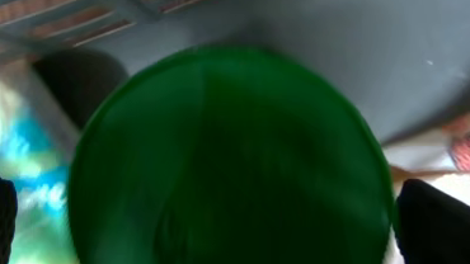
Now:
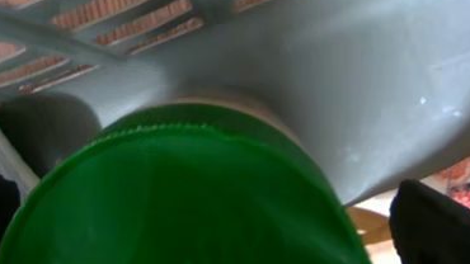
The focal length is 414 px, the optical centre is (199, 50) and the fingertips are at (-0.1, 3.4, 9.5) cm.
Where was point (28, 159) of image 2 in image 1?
[68, 109]
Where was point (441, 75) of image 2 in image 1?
[447, 39]
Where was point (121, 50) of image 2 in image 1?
[157, 6]
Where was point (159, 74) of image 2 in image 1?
[187, 34]
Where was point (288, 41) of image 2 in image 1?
[305, 5]
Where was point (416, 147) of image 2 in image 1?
[422, 105]
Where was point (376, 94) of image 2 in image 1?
[386, 56]
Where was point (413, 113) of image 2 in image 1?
[420, 75]
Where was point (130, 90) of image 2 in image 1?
[158, 50]
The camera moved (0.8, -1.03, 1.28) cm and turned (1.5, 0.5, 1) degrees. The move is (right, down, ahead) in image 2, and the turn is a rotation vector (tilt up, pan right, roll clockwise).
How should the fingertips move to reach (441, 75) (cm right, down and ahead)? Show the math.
Same point in image 1: (447, 39)
Lens distortion: small
Corrected for the turn = (447, 39) rotated by (-1.5, -0.5, -1) degrees = (442, 46)
Parallax in y = 46 - 75 = -29 px
Pixels from centre = 46 - 50 = -4 px
Depth = (focal length * move down - pixels from centre * move ahead) / parallax = (414 * (-1.03) - (-4) * 1.28) / (-29) = (-426.42 - (-5.12)) / (-29) = -421.3 / (-29) = 14.5 cm
Right of the camera = (x - centre x) * depth / focal length = (441 - 199) * 14.5 / 414 = 8.5 cm
Down from the camera = (y - centre y) * depth / focal length = (75 - 50) * 14.5 / 414 = 0.9 cm
Offset = (right, down, depth) - fingertips = (8.5, 0.9, 14.5) - (-0.1, 3.4, 9.5) = (8.6, -2.5, 5.0) cm
Between the fingers? no
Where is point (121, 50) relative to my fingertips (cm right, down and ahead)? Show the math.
Same point in image 1: (157, 6)
Lens distortion: small
Corrected for the turn = (157, 6) rotated by (-1.5, -0.5, -1) degrees = (153, 18)
Parallax in x = 153 - 121 = 32 px
Pixels from centre = 153 - 199 = -46 px
Depth = (focal length * move right - pixels from centre * move ahead) / parallax = (414 * 0.8 - (-46) * 1.28) / 32 = (331.2 - (-58.88)) / 32 = 390.08 / 32 = 12.2 cm
Right of the camera = (x - centre x) * depth / focal length = (121 - 199) * 12.2 / 414 = -2.3 cm
Down from the camera = (y - centre y) * depth / focal length = (50 - 50) * 12.2 / 414 = 0.0 cm
Offset = (right, down, depth) - fingertips = (-2.3, 0.0, 12.2) - (-0.1, 3.4, 9.5) = (-2.2, -3.4, 2.7) cm
Between the fingers? no
